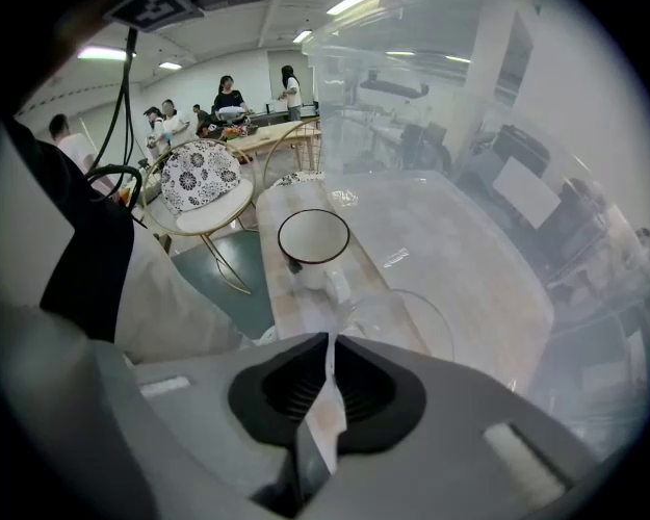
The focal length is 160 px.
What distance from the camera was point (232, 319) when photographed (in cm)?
83.1

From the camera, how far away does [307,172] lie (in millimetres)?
716

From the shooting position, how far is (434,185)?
412 mm

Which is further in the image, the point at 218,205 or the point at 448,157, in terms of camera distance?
the point at 218,205

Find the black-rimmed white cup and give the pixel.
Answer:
(314, 236)

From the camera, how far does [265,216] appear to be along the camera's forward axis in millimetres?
315

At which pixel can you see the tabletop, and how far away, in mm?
[301, 314], 211 mm

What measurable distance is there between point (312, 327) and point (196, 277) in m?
1.204

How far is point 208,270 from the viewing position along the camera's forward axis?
999 mm

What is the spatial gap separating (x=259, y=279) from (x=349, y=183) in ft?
2.693

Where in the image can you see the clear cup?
(405, 322)

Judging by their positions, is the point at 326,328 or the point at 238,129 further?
the point at 238,129

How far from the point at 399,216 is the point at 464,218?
0.689ft

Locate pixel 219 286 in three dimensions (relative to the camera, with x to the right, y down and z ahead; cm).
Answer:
(-70.3, 17.9, 93.9)

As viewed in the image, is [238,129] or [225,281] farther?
[238,129]

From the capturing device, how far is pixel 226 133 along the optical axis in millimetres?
1053

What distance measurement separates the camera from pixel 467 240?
0.289m

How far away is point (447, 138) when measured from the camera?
0.997ft

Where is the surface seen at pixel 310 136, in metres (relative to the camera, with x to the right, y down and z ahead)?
(-0.155, -1.236, 1.331)

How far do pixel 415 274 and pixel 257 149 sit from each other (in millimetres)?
1607
